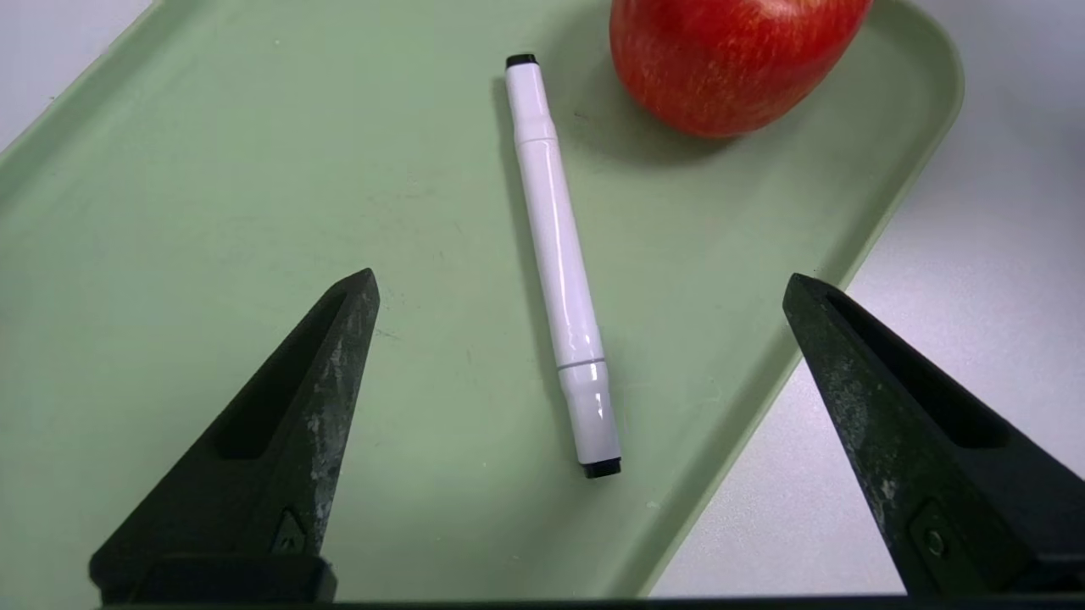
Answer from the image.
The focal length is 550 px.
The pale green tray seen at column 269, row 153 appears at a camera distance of 0.21 meters.
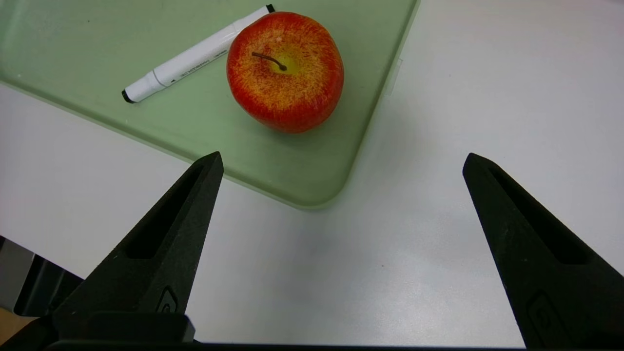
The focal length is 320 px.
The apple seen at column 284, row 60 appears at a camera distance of 0.20 meters.
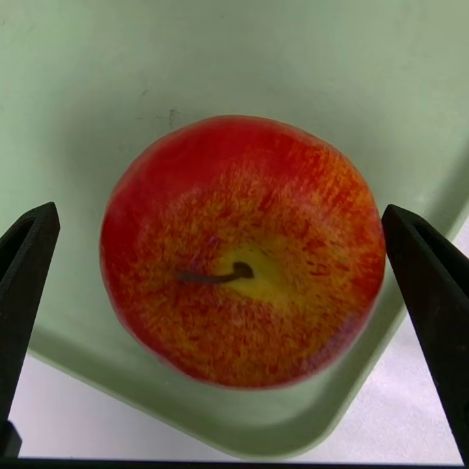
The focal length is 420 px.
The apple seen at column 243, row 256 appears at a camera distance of 0.10 meters.
